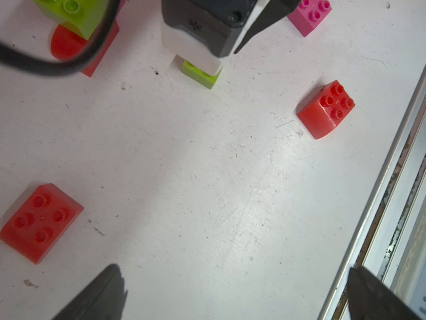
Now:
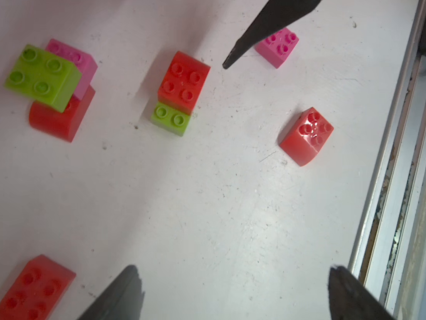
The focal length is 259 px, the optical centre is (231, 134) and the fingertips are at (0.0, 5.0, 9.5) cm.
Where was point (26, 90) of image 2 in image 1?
[55, 7]
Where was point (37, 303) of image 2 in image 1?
[44, 227]
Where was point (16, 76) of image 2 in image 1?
out of view
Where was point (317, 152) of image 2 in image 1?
[335, 126]
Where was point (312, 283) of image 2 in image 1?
[313, 254]
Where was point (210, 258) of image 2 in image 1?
[217, 214]
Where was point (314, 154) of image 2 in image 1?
[332, 128]
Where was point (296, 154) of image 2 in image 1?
[313, 125]
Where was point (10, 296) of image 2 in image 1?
[19, 215]
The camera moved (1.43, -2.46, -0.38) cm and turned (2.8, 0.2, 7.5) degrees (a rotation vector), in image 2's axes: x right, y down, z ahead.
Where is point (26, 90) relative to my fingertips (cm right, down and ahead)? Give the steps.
In image 1: (55, 7)
Lens distortion: small, but non-square pixels can throw off triangulation
Depth by eye ≈ 16.9 cm
Right of the camera ≈ -13.4 cm
Down from the camera ≈ -2.7 cm
Offset = (right, down, depth) − fingertips = (-13.4, -2.7, 16.9) − (0.0, 5.0, 9.5) = (-13.4, -7.7, 7.4) cm
Would closing now pinch that exact spot? no
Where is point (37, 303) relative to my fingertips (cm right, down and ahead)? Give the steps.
In image 1: (44, 227)
Lens distortion: small, but non-square pixels can throw off triangulation
Depth by eye ≈ 18.3 cm
Right of the camera ≈ -13.8 cm
Down from the camera ≈ 11.2 cm
Offset = (right, down, depth) − fingertips = (-13.8, 11.2, 18.3) − (0.0, 5.0, 9.5) = (-13.8, 6.2, 8.8) cm
Would closing now pinch that exact spot? no
